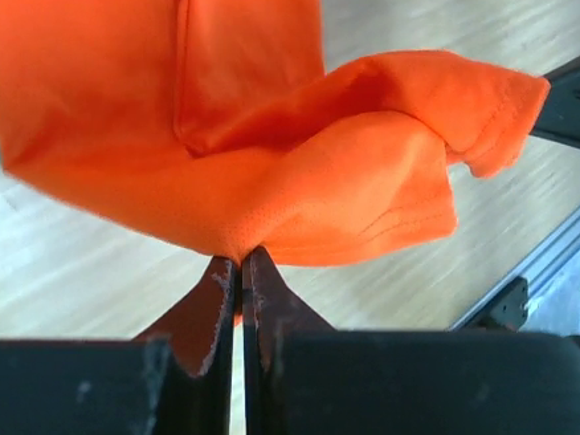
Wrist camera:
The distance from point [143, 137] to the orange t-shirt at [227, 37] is 3.0 inches.
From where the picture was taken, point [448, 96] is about 7.6 inches away.
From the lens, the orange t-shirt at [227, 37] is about 11.5 inches away.
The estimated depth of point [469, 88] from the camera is 7.7 inches.
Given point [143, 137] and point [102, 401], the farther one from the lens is point [143, 137].
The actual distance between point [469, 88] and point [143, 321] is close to 9.1 inches.
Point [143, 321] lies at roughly 12.7 inches from the camera.
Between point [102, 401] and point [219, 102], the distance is 10.9 inches.
